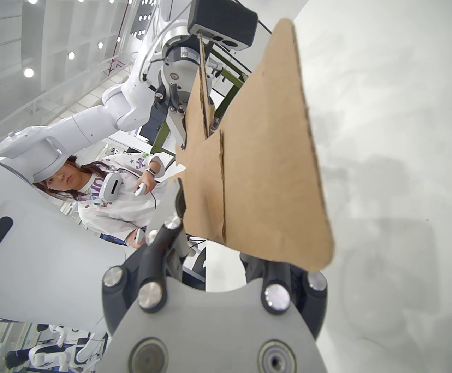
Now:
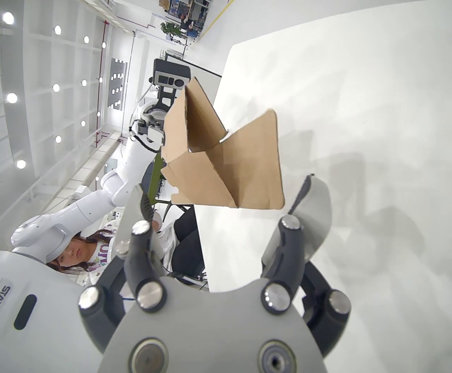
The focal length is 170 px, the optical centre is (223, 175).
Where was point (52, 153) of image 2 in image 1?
[63, 69]
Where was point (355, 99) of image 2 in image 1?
out of view
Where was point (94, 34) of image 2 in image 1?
out of view
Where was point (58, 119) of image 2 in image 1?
[76, 33]
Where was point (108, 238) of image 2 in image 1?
[105, 173]
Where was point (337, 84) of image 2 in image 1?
out of view
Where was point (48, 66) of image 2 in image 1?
out of view
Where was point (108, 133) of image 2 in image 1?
[124, 64]
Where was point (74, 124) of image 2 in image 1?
[90, 43]
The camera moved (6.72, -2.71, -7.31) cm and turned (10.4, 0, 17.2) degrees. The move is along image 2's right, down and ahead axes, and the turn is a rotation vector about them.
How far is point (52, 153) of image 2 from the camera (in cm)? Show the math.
Same point in image 1: (63, 69)
Lens distortion: too large to triangulate
Estimated depth: about 448.3 cm
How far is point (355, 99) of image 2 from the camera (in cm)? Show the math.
Same point in image 1: out of view, so can't triangulate
Estimated depth: about 17.0 cm
